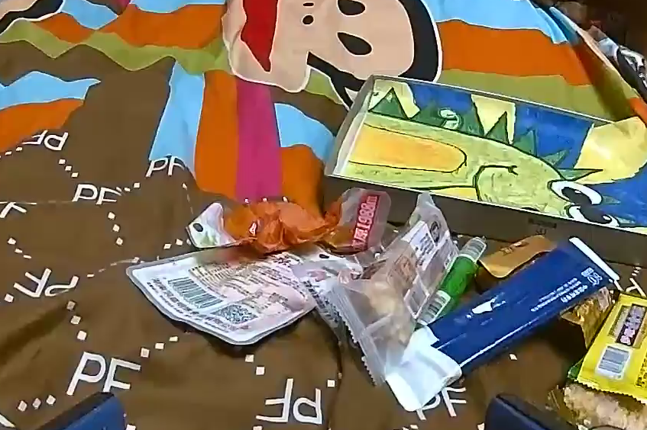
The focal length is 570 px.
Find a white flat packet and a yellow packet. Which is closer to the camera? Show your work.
White flat packet: pixel (217, 297), depth ~ 33.6 cm
Yellow packet: pixel (631, 348), depth ~ 30.3 cm
Comparison: 30.3 < 33.6
Closer: yellow packet
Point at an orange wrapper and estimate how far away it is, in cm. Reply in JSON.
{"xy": [278, 225], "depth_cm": 38.6}
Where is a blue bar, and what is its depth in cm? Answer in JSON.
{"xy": [515, 309], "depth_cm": 32.8}
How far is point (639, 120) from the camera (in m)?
0.579
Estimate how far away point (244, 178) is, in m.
0.487
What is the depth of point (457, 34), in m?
0.714
